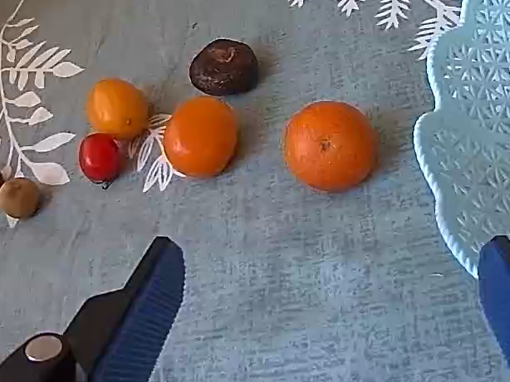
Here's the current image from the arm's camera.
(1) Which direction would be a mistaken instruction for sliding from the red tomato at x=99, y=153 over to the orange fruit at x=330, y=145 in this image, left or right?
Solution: left
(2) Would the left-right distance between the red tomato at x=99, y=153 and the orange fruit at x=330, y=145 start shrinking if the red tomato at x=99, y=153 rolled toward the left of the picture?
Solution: no
